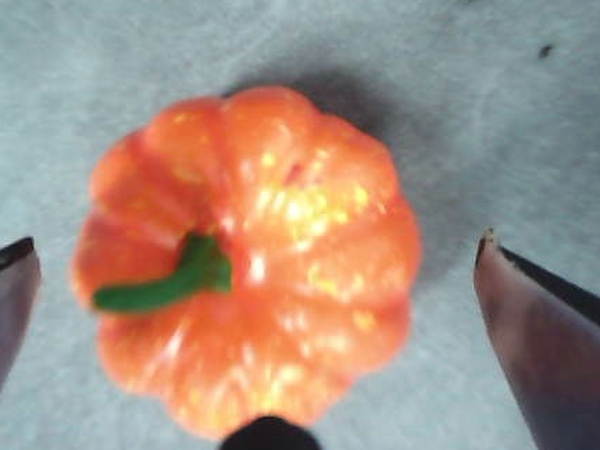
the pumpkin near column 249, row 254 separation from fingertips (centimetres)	0.4
